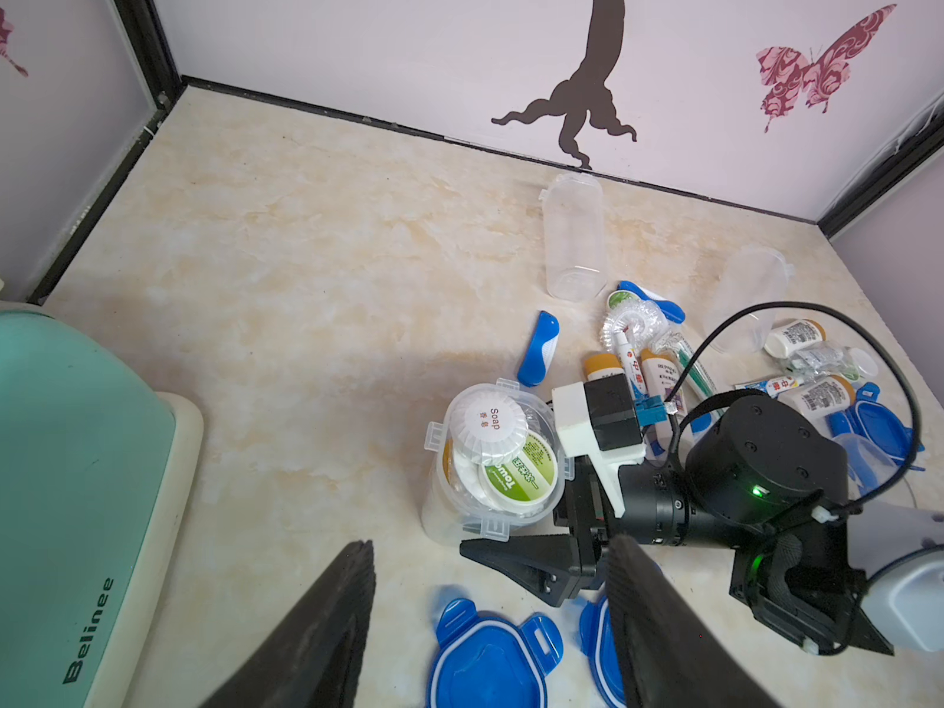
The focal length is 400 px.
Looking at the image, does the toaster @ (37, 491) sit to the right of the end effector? no
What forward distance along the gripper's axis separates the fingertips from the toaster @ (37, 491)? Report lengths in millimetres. 65
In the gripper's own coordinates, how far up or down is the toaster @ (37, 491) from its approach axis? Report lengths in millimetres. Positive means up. -47
